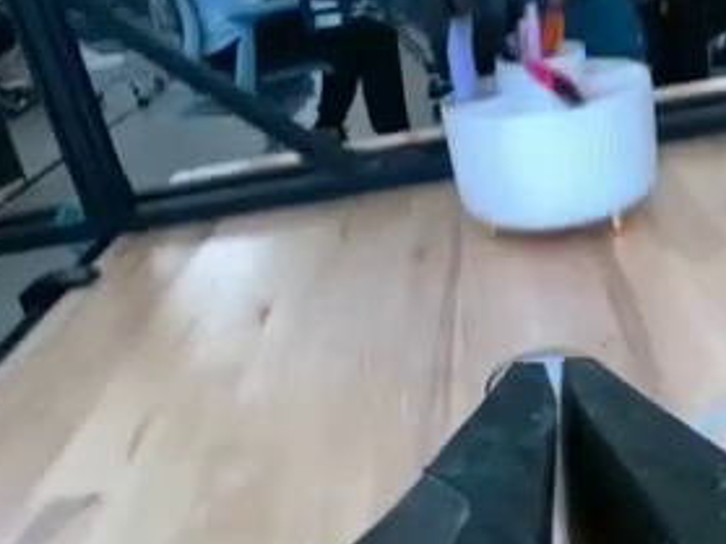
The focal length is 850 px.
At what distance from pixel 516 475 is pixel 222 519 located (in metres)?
0.342

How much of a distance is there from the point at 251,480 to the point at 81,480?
9.6cm

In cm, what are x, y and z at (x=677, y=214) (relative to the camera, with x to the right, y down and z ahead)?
(22.1, -4.0, 57.5)

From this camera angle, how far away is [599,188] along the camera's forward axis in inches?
21.62

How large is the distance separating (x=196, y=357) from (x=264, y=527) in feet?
0.612

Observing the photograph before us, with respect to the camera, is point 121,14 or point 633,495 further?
point 121,14

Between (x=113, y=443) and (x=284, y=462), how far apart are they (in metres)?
0.110

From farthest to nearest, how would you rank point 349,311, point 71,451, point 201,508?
1. point 349,311
2. point 71,451
3. point 201,508

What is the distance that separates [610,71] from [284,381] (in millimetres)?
319

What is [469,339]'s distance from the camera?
488 mm

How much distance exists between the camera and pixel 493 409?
3.52 inches

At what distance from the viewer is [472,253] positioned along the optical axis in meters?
0.595

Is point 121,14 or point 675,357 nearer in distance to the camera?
point 675,357

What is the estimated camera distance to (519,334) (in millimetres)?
480

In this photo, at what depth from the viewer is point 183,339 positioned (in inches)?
22.76

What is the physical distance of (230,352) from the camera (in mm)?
546

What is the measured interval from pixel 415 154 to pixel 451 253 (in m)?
0.200

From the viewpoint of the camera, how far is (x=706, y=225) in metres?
0.550

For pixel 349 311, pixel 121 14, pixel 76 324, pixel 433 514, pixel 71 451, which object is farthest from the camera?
pixel 121 14

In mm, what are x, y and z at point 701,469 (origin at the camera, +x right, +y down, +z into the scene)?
(30, 17, 71)

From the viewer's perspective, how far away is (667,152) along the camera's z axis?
69.5 centimetres

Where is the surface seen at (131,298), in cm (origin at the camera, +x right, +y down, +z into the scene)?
(-17.0, 2.0, 66.8)

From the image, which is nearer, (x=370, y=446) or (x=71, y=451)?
(x=370, y=446)
